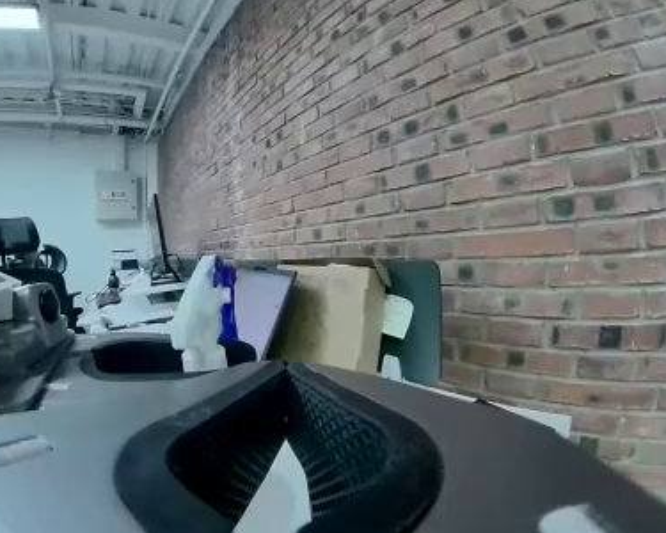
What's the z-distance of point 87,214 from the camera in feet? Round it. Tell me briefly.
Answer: It's 7 feet away.
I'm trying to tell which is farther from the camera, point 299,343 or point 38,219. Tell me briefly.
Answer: Point 38,219, I'd say.
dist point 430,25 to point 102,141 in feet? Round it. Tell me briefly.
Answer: About 11 feet.
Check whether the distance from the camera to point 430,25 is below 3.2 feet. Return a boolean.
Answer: true
